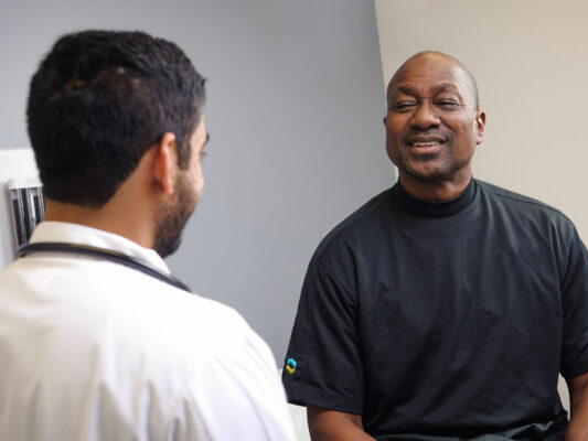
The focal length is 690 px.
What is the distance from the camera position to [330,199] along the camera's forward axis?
256 cm

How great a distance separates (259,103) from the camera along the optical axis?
239 centimetres

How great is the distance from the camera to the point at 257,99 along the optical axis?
238 cm

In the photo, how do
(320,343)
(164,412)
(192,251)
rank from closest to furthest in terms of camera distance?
(164,412)
(320,343)
(192,251)

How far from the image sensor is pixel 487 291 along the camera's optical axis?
148 cm

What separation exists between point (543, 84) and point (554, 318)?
1123 mm

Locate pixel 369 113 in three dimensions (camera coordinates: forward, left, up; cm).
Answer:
(267, -29, 41)

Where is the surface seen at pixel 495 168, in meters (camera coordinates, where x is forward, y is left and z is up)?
(2.47, -0.72, 0.19)

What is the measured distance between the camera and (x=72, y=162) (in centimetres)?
79

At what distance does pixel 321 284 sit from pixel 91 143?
31.8 inches

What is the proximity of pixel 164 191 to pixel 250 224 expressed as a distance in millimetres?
1524

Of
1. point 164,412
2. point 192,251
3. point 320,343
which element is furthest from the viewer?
point 192,251

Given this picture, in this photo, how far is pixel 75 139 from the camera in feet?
2.56

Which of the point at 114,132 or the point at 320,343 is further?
the point at 320,343

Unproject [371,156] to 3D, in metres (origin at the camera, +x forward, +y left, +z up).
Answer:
(2.67, -0.30, 0.25)

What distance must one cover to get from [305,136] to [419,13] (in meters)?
0.64

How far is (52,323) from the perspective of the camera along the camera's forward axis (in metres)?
0.70

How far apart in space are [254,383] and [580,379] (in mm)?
1009

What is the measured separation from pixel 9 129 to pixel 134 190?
4.05ft

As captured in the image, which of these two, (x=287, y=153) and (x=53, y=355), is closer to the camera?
(x=53, y=355)

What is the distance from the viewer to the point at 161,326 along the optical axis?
0.71m

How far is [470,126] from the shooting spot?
156 centimetres
